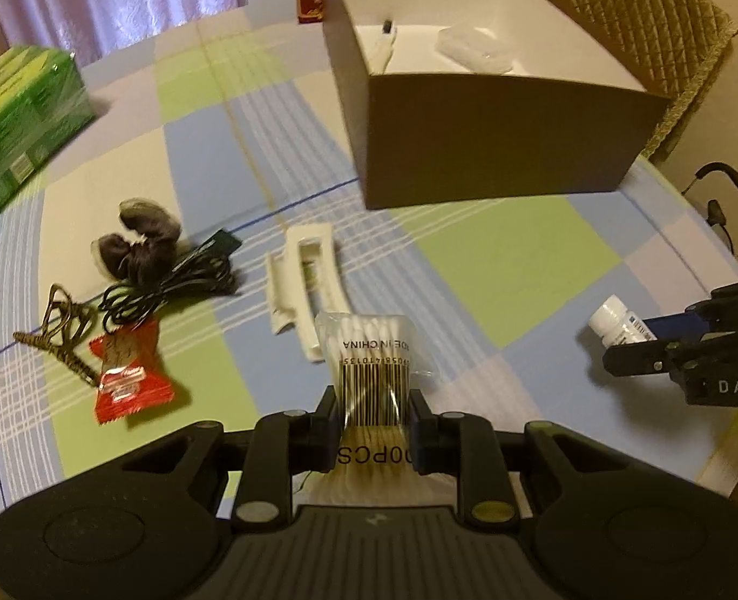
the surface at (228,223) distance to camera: 288 mm.
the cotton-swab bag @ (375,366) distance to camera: 143 mm.
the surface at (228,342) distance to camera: 243 mm.
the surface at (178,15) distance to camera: 1033 mm.
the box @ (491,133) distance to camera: 243 mm.
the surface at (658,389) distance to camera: 233 mm.
